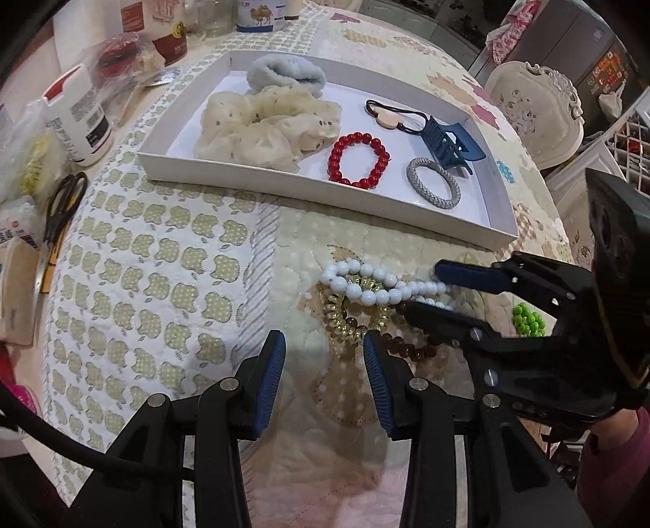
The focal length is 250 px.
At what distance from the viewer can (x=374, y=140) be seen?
210 millimetres

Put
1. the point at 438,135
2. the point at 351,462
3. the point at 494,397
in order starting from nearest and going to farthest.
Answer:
the point at 494,397 → the point at 351,462 → the point at 438,135

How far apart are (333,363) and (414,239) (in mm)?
116

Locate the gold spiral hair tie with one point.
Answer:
(345, 315)

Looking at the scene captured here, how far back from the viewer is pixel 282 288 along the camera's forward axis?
0.16 meters

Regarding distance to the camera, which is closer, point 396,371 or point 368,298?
point 396,371

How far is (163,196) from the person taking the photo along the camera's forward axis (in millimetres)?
160

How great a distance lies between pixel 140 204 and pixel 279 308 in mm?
140

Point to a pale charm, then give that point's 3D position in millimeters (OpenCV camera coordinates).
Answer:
(390, 116), at (74, -176, 234)

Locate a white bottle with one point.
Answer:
[79,118]

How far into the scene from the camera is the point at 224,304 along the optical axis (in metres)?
0.15

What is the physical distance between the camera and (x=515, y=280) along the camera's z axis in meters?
0.14

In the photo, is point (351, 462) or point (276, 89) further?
point (276, 89)

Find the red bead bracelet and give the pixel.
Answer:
(360, 165)

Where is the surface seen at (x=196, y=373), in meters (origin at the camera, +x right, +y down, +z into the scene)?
(-0.078, 0.061, 0.129)

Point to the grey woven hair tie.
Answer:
(434, 189)

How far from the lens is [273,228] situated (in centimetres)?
17.1

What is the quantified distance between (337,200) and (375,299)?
7.6 cm

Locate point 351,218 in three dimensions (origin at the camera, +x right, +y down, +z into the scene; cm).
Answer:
(2.0, -4.2, 18.7)

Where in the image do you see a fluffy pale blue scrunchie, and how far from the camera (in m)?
(287, 75), 0.189 m

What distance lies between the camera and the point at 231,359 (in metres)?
0.14

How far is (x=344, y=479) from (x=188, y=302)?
156mm

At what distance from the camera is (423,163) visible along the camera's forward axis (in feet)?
0.72
